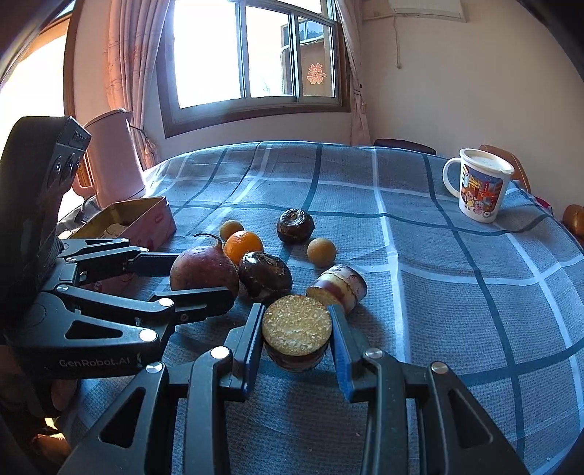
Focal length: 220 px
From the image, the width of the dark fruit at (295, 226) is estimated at 3.9 cm.
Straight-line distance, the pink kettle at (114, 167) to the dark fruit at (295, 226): 45.1 cm.
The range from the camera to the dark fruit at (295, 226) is 22.6 cm.
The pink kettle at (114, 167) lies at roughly 35.1 cm from the camera.
